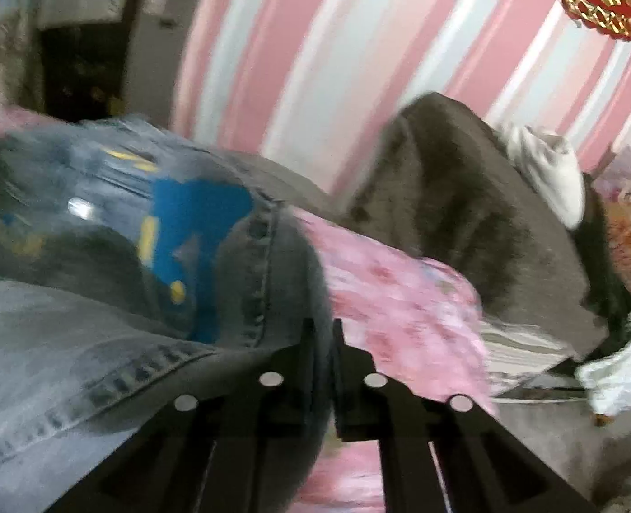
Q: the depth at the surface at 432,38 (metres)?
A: 0.481 metres.
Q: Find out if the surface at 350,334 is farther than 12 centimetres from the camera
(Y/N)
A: Y.
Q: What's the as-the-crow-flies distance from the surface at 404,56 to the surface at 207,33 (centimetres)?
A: 52.5 centimetres.
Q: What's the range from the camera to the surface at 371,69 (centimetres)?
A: 57.4 centimetres.
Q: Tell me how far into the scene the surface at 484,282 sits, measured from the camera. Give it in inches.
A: 14.2 inches.
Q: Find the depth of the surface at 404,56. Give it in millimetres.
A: 533 millimetres.
